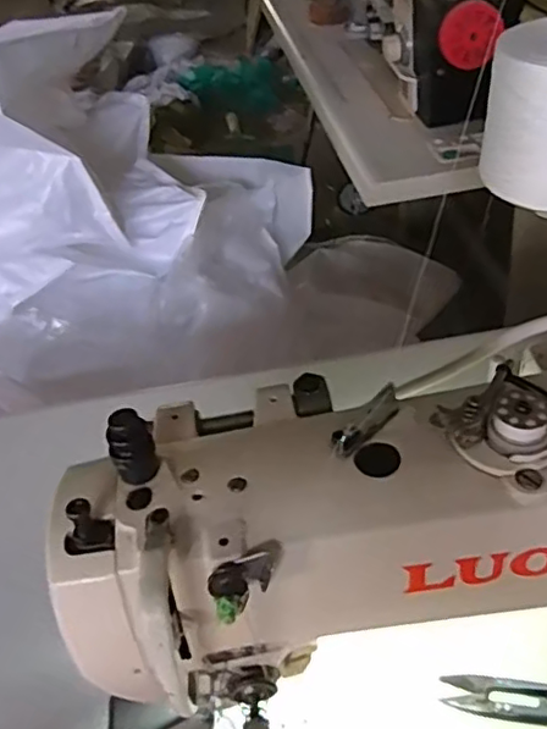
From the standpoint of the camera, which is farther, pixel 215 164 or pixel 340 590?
pixel 215 164

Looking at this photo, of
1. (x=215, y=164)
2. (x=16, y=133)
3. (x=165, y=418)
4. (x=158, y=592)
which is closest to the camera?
(x=158, y=592)

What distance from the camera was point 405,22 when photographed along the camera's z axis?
1.151m

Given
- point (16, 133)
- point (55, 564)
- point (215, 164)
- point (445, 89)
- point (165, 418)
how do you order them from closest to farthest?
point (55, 564), point (165, 418), point (16, 133), point (445, 89), point (215, 164)

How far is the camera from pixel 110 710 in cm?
47.4

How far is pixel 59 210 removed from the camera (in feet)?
3.340

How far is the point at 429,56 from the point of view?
1.092m

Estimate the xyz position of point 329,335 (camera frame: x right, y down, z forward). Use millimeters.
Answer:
(95, -50, 1185)

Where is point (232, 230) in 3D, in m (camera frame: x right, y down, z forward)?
(-0.073, -0.241, 1.244)

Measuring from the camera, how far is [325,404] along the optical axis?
0.373m

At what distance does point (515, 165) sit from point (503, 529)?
1.705 feet

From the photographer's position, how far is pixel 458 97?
1.077 metres

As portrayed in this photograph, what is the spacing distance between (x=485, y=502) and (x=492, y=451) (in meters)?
0.024

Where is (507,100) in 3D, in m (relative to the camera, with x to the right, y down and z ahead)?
(0.234, -0.263, 0.672)

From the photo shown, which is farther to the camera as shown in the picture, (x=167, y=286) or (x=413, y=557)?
(x=167, y=286)

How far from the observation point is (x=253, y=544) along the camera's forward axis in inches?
11.82

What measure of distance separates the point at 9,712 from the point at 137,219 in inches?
32.55

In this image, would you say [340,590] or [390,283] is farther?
[390,283]

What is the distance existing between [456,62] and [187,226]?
1.613ft

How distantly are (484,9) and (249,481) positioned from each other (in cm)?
94.7

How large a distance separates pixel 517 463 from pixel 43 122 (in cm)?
106.5

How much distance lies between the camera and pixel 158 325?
1035 millimetres

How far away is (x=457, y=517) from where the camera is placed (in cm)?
30.0
